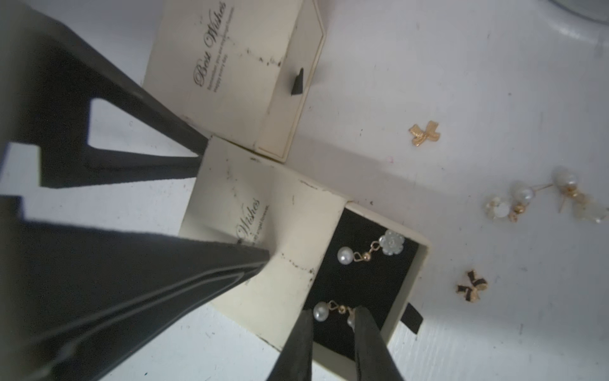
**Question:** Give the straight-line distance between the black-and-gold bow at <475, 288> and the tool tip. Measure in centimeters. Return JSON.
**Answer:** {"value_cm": 9}

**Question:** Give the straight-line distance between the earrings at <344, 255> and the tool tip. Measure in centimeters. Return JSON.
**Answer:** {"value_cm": 4}

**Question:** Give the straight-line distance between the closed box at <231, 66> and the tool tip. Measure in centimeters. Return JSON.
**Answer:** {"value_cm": 12}

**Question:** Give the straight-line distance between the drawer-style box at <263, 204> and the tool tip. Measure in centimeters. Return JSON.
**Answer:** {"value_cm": 6}

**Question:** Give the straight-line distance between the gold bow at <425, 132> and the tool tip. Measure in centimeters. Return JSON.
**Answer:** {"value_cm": 11}

